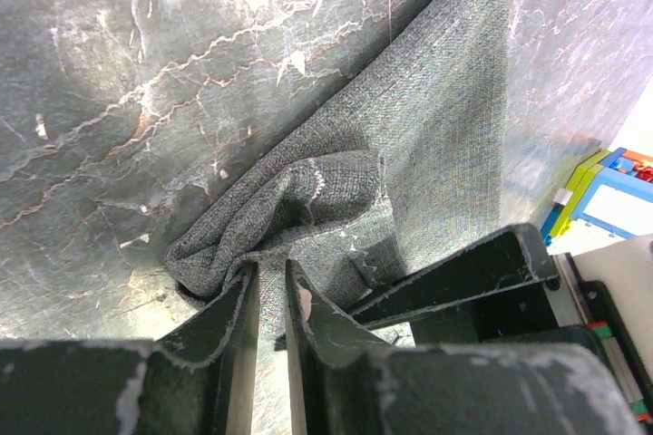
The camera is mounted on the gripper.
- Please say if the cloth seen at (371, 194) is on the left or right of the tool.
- Right.
